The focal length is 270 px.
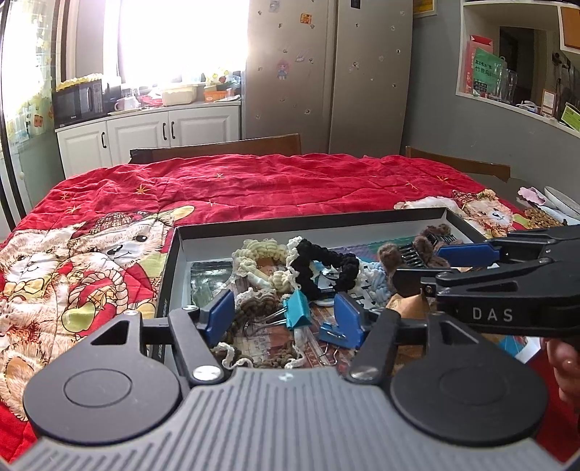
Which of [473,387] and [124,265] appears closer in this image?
[473,387]

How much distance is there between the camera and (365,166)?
0.529m

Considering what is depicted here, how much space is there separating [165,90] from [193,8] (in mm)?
772

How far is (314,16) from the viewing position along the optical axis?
1009 millimetres

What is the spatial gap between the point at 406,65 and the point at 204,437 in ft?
5.458

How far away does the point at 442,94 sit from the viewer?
43.54 inches

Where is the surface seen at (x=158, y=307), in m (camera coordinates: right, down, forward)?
(-0.082, 0.049, 0.153)

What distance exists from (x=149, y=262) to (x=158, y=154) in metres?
0.479

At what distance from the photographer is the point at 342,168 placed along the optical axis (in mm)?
498

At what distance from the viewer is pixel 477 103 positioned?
901 mm

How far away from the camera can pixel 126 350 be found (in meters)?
0.063

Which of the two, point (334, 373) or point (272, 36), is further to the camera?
point (272, 36)

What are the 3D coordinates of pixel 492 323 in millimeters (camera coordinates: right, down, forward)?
(93, 42, 91)

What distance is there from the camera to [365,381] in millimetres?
57

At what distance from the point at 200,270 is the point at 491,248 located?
0.240 metres

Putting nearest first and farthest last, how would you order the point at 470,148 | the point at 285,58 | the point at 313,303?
the point at 313,303 < the point at 470,148 < the point at 285,58

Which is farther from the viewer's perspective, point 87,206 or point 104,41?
point 104,41

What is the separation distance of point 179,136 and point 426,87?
58.97 inches

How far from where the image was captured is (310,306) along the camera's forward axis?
0.205 meters

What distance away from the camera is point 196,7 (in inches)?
56.41

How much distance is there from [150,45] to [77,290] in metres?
2.167

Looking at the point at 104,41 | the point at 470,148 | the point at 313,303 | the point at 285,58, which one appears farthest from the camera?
the point at 104,41

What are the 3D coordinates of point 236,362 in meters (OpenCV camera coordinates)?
(-0.030, 0.078, 0.143)
